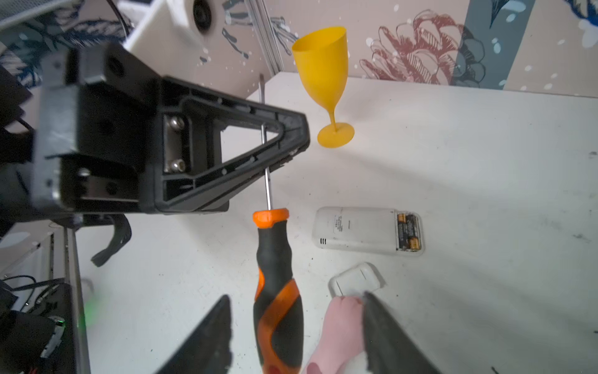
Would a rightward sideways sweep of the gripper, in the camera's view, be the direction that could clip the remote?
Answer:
yes
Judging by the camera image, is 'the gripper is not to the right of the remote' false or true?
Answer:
true
